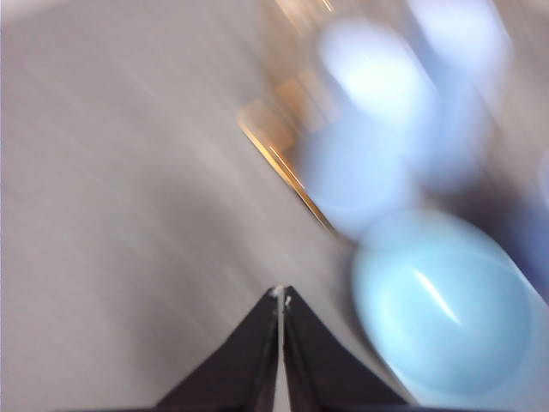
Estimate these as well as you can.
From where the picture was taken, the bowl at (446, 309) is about 30.7 cm away.
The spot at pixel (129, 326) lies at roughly 31.2 cm from the camera.
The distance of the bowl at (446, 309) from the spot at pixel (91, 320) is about 28.2 cm.
